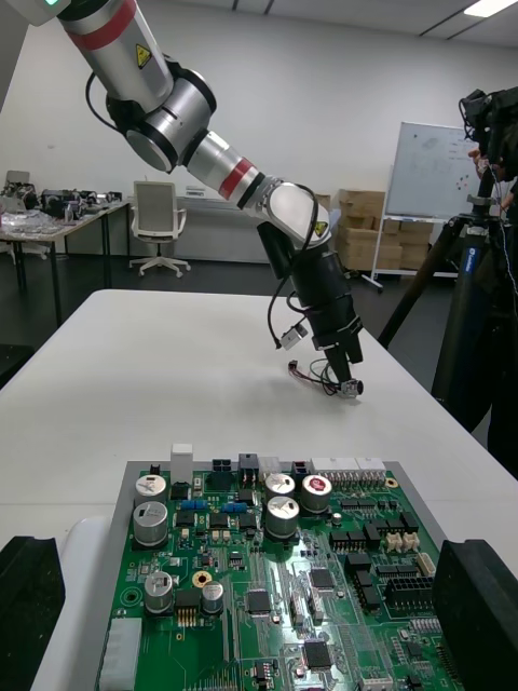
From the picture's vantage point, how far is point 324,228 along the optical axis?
0.66m

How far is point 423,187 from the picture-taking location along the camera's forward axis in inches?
173.04

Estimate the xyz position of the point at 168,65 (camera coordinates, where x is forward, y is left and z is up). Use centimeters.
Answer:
(61.1, 12.2, 41.0)

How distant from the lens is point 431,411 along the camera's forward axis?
68.9 cm

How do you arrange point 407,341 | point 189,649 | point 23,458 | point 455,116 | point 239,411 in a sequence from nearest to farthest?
point 189,649
point 23,458
point 239,411
point 407,341
point 455,116

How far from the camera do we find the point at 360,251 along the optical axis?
4.89 meters

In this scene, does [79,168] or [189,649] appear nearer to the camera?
[189,649]

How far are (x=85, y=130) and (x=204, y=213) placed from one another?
150.7cm

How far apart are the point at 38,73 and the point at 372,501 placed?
17.956 feet

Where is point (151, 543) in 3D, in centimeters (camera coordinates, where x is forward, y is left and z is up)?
(21.7, 5.2, -10.1)

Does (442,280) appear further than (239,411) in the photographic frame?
Yes

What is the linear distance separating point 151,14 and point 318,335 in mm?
5065

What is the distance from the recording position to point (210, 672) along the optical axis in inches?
6.60

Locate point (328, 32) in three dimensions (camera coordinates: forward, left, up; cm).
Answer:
(448.1, -80.7, 335.4)

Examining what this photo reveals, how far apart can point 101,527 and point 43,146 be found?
17.210 ft

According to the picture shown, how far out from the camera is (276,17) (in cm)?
439.7

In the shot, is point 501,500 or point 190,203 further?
point 190,203

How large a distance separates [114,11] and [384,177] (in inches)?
198.11

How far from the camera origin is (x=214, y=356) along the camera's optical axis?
0.82m

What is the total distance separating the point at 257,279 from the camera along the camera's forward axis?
4.70 m

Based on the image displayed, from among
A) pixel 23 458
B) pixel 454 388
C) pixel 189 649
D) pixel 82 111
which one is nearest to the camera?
pixel 189 649

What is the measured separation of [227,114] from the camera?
15.117ft

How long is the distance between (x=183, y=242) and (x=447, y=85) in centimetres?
346.8
